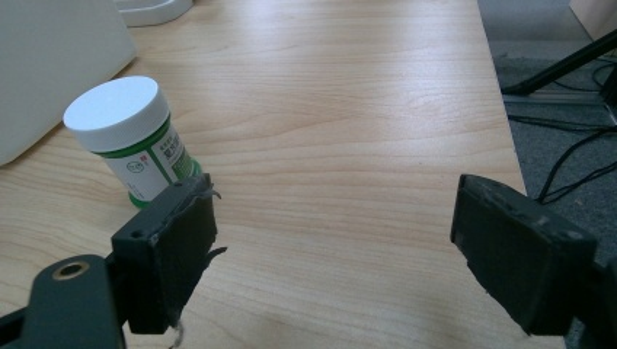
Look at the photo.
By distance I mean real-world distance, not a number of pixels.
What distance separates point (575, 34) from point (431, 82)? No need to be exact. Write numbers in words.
One hundred fifty-nine centimetres
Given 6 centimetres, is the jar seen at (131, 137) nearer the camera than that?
No
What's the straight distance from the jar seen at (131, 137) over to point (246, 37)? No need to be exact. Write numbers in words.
Twenty centimetres
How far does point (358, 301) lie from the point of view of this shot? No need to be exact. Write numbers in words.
Eleven centimetres
